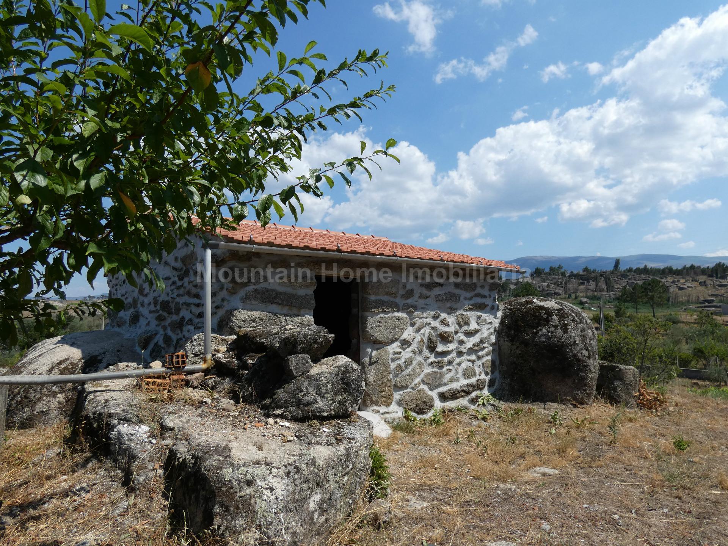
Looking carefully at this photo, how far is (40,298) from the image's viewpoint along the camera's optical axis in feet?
6.89

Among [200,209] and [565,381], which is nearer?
[200,209]

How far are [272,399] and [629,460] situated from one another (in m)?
4.17

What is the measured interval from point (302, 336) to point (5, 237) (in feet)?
7.86

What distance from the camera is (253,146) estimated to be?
2.20 metres

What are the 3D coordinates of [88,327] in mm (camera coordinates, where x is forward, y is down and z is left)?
(15164, 1867, 9374)

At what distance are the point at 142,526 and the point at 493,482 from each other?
312cm

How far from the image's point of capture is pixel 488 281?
7566 mm

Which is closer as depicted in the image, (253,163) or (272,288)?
(253,163)

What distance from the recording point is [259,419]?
3.57 m

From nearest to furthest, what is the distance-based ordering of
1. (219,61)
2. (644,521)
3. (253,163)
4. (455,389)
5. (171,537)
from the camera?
(219,61) < (253,163) < (171,537) < (644,521) < (455,389)

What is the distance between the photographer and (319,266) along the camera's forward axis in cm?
575

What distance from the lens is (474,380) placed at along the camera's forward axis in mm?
7199

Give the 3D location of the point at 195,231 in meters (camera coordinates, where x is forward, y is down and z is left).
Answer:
(2.44, -0.23, 0.92)

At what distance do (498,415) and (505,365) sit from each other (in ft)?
3.24

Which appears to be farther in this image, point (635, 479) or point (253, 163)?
point (635, 479)

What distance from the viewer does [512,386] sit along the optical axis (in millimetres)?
7426

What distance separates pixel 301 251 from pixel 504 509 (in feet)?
10.9

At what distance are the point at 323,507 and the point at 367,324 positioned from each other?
11.4 ft

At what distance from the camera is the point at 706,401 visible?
865cm

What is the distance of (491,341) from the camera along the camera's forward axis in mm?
7531

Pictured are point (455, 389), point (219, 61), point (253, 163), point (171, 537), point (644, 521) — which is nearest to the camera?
point (219, 61)

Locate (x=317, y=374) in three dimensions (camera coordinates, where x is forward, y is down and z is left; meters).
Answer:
(3.72, 0.84, 0.39)
